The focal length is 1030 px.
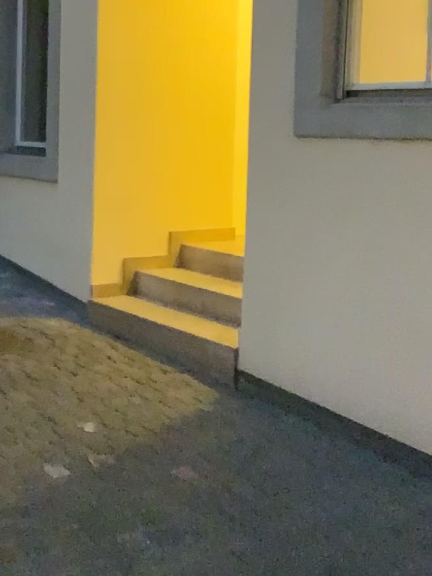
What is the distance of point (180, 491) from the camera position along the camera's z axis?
11.2 ft

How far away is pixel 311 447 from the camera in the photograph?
390 centimetres

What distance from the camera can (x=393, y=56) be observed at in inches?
173

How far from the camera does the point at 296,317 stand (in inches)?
168

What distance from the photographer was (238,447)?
3.84m

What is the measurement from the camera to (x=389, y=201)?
3.82 metres

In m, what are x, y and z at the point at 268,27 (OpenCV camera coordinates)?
(0.21, -1.06, 4.12)

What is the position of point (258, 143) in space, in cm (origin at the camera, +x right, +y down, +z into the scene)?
(18, -60, 429)

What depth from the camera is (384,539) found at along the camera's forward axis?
3.24m

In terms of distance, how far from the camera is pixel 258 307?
450 cm

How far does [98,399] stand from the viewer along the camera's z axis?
13.9ft
